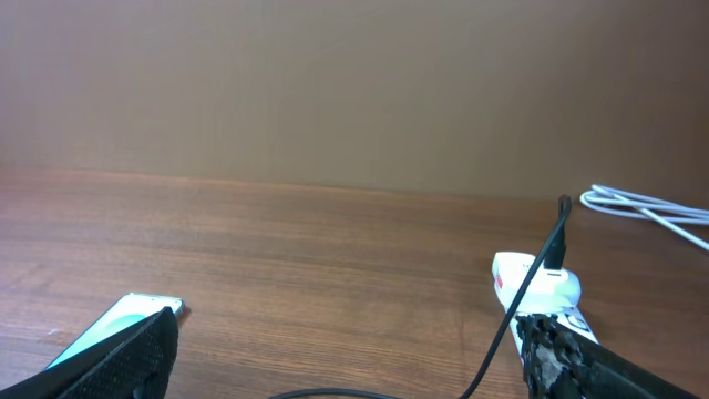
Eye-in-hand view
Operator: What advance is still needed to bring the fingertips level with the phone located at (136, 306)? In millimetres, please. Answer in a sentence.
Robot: The fingertips would come level with the phone located at (136, 306) after a forward move of 201 mm.
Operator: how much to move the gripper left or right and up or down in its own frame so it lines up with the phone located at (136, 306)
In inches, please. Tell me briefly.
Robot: It's 8.3 in to the left and 6.7 in down.
